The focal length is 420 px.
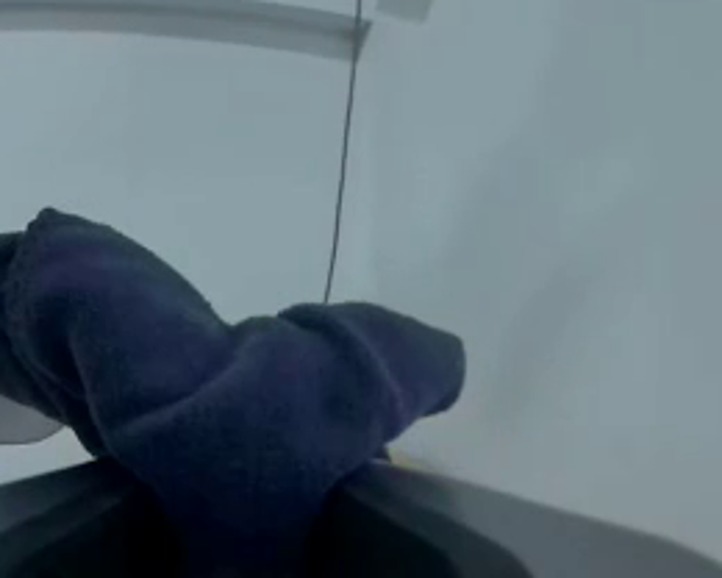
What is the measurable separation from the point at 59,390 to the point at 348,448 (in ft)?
0.245

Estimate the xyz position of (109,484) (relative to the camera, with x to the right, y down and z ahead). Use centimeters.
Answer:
(-4.9, 4.3, 7.3)

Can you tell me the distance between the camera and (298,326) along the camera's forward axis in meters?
0.099

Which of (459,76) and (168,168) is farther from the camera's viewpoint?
(459,76)

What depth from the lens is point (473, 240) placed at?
673 mm

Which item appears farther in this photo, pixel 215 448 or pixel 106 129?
pixel 106 129

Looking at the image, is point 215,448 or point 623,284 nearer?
point 215,448

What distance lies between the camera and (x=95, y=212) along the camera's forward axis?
54.2 cm

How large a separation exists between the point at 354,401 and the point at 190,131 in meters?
0.626

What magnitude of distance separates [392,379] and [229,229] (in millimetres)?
609

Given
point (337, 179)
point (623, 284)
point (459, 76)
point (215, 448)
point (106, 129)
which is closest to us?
point (215, 448)

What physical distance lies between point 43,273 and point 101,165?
57.8 cm

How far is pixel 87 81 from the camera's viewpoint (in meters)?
0.494

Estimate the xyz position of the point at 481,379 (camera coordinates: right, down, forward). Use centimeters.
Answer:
(18.9, 13.9, 66.9)

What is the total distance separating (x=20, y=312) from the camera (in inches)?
3.17

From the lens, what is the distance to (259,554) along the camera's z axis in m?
0.085

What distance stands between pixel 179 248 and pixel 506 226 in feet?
1.635

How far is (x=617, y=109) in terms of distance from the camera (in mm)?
447

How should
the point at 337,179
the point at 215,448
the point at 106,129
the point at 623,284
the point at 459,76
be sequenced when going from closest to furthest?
the point at 215,448 → the point at 623,284 → the point at 106,129 → the point at 459,76 → the point at 337,179

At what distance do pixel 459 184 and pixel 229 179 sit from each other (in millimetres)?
376

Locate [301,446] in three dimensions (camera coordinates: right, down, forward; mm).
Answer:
(-11, 33, 85)

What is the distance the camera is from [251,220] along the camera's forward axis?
0.673 meters

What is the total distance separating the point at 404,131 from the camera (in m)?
0.758
